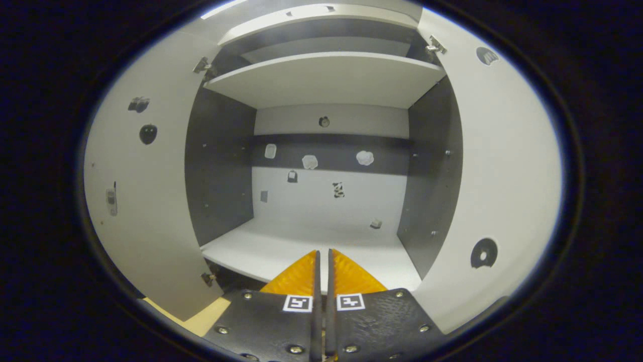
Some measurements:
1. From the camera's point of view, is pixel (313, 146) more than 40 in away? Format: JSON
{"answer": false}
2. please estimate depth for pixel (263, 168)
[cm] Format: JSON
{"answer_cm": 49.5}
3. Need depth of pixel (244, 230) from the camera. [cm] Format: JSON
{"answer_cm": 42.2}
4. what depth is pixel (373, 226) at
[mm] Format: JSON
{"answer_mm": 462}
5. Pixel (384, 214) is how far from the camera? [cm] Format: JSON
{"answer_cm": 45.1}
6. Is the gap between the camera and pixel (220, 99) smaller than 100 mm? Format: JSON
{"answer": false}
